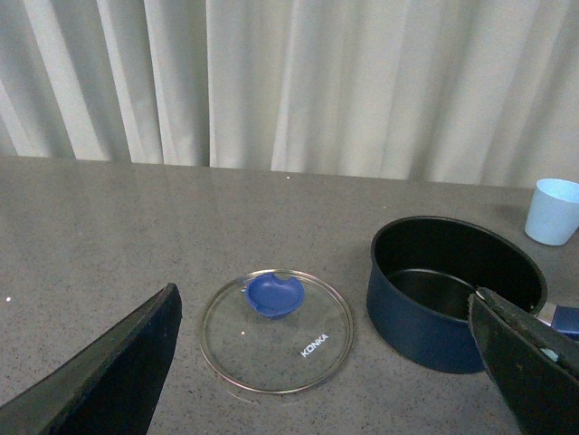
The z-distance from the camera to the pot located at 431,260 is 472 millimetres.
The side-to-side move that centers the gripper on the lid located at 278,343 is 19 millimetres left.
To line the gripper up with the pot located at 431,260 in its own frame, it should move 179 millimetres right and 209 millimetres down.
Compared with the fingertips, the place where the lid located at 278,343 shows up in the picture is lower.
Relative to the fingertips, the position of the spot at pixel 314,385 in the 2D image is lower.
